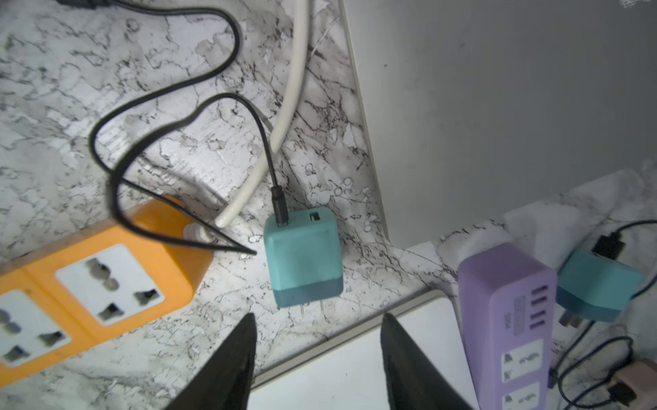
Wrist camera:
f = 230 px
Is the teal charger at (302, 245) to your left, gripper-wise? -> Yep
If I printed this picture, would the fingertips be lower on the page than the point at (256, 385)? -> Nope.
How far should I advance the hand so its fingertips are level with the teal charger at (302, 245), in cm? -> 3.6 cm more.
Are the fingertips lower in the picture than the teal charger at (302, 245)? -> Yep.
